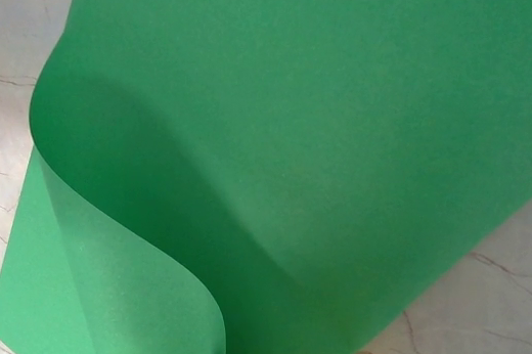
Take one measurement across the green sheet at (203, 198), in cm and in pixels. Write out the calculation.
Actual span ≈ 12.2 cm
Endpoints: (20, 198), (527, 198)
Apparent span = 527 - 20 = 507 px
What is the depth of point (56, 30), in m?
0.094
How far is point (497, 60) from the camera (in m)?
0.061
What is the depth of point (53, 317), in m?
0.132
